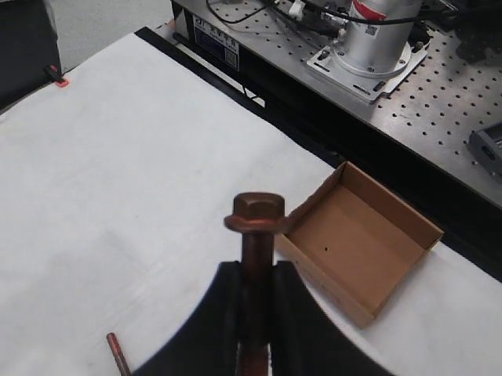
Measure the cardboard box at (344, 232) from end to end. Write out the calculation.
Real size ≈ 15.4 cm
Edges: (305, 201), (401, 279)
Size in the image = √((401 - 305)² + (279 - 201)²) = 124 px
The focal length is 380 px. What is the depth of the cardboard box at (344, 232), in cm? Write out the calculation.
Distance from the camera = focal length · real size / size in the image = 380 · 15.4 / 124 = 47.2 cm
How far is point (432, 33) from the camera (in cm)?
65.9
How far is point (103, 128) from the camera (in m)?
0.610
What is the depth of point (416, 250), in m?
0.508
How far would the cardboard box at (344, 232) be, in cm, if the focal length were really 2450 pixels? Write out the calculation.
Distance from the camera = focal length · real size / size in the image = 2450 · 15.4 / 124 = 304.3 cm
